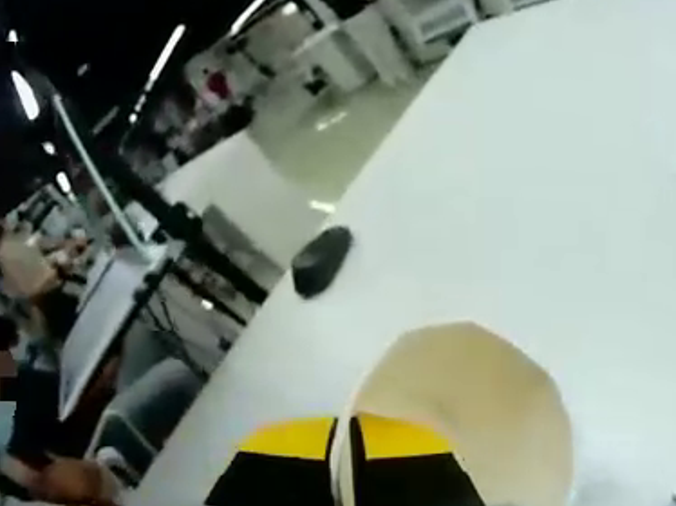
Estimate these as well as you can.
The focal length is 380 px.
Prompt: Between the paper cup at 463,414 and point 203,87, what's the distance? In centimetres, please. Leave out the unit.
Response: 525.7

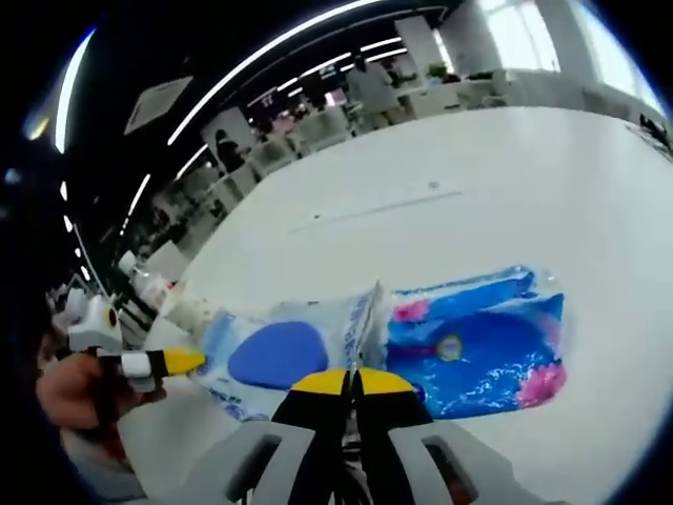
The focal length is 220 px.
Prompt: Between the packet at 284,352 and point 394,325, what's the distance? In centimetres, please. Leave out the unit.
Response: 8.8

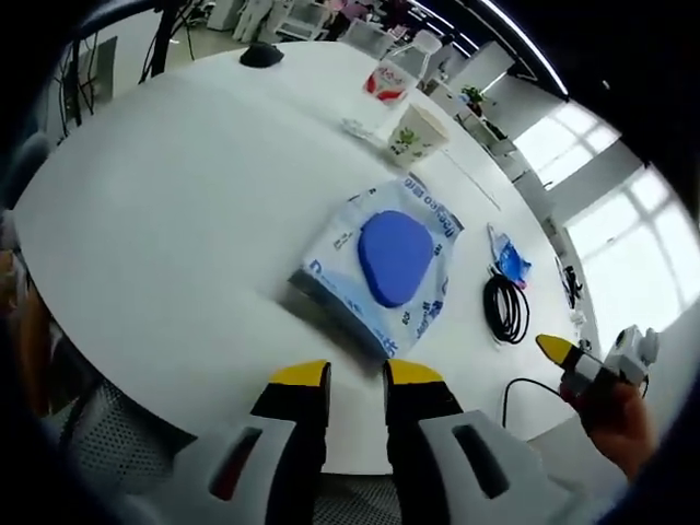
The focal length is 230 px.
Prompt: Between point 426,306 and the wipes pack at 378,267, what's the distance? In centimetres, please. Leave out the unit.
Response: 6.1

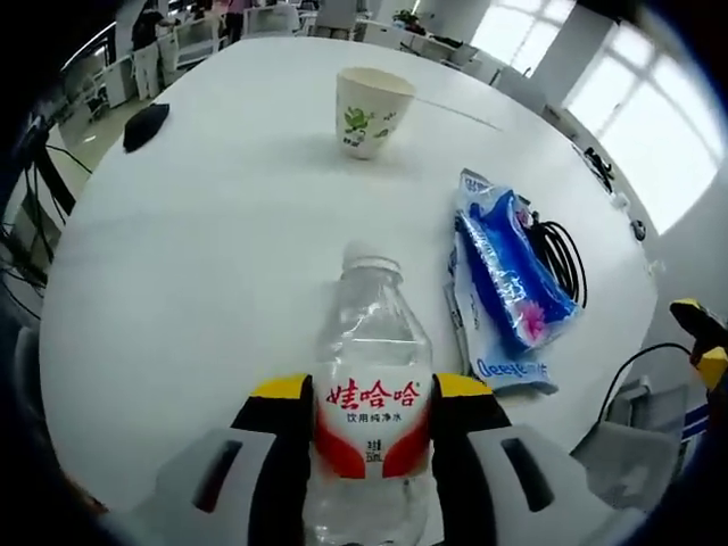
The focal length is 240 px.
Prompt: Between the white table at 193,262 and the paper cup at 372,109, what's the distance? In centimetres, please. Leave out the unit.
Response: 18.3

